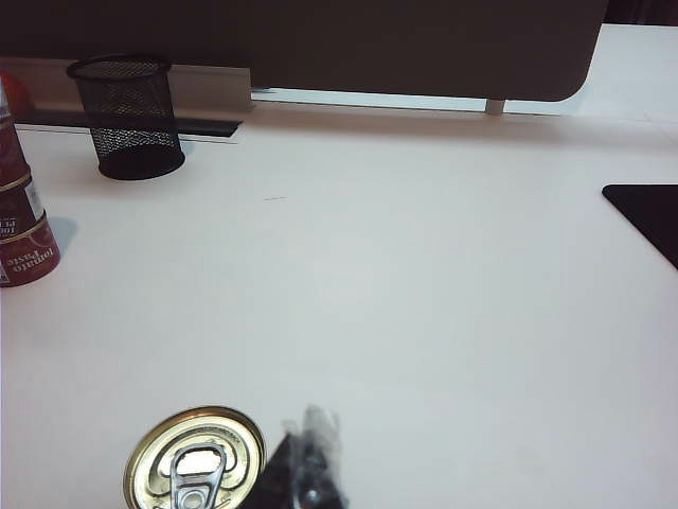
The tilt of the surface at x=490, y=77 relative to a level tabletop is 87 degrees.
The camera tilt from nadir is 55 degrees.
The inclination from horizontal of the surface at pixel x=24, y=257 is 88 degrees.
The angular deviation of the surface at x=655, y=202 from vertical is 89 degrees.
